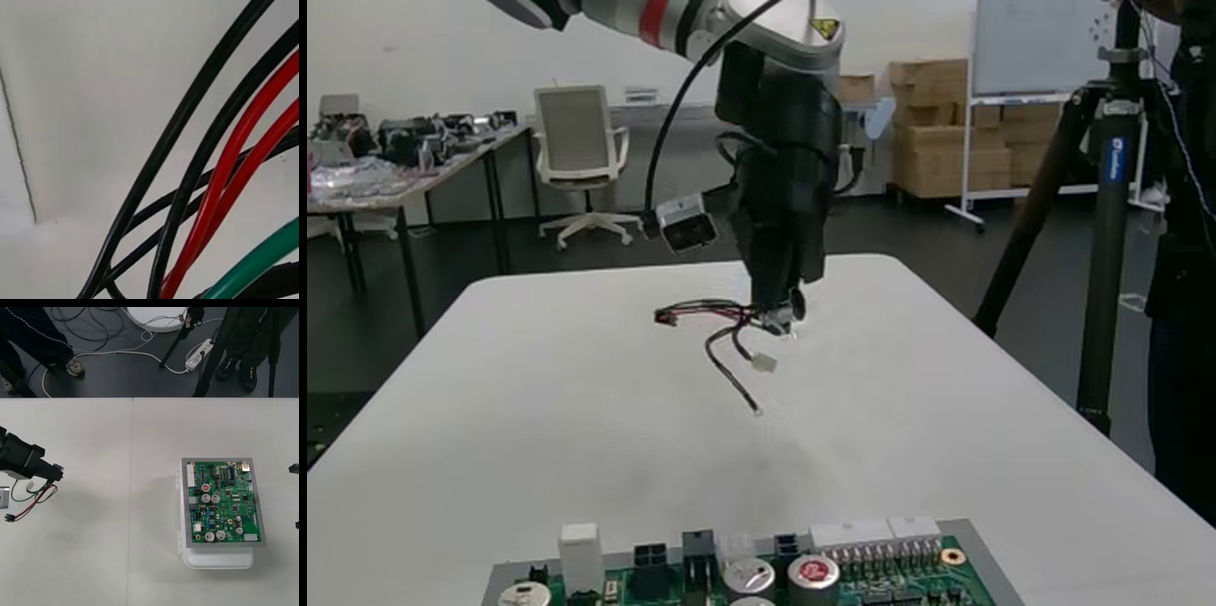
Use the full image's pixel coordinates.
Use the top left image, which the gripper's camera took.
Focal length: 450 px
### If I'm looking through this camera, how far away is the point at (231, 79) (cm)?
Approx. 23.1 cm

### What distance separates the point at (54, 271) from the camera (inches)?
Approx. 15.4 in

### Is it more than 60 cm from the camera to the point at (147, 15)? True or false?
False

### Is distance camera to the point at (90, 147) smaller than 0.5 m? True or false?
True

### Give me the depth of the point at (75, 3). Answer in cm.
Approx. 29.7 cm

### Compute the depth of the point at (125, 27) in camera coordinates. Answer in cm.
Approx. 27.2 cm

